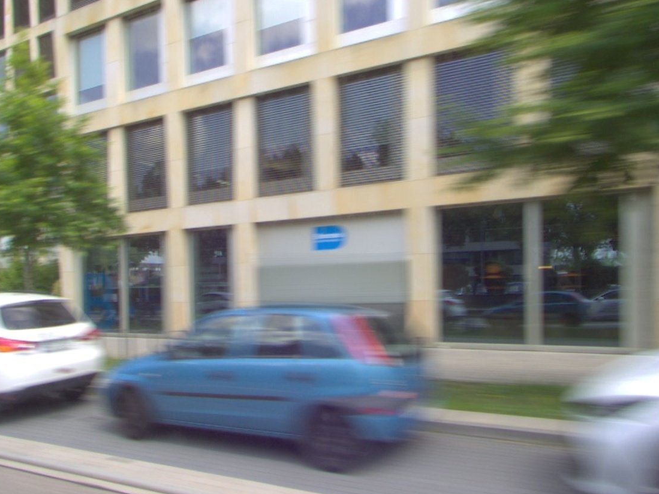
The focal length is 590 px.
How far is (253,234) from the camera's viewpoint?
705 inches

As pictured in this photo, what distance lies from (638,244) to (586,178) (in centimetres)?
706

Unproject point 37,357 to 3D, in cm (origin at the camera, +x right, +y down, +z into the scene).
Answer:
(-372, 134, 712)

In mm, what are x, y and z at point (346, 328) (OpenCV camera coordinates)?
(143, 682, 5131)

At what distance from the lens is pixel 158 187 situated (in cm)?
2063

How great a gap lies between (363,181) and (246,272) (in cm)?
445

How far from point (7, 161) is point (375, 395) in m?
10.5

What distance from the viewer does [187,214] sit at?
1905 cm

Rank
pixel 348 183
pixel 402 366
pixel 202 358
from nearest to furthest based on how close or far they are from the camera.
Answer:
pixel 402 366 → pixel 202 358 → pixel 348 183

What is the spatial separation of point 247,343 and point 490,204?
428 inches

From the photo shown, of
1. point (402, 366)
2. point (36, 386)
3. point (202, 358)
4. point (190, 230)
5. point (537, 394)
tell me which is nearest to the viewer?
point (402, 366)

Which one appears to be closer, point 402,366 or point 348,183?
point 402,366

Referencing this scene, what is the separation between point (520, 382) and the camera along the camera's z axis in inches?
399

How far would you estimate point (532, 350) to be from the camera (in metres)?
14.4

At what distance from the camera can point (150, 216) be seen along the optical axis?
19.8 metres

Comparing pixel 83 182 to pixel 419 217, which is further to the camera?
pixel 419 217

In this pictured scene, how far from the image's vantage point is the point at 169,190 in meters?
19.9

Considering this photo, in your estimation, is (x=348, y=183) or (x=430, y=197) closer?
(x=430, y=197)

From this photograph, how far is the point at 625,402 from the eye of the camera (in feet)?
13.0

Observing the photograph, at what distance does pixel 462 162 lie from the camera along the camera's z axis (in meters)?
8.33

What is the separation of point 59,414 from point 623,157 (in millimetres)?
7965

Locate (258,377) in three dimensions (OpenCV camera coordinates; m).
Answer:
(-0.66, 1.16, 5.32)

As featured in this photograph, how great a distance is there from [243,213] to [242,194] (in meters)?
0.56
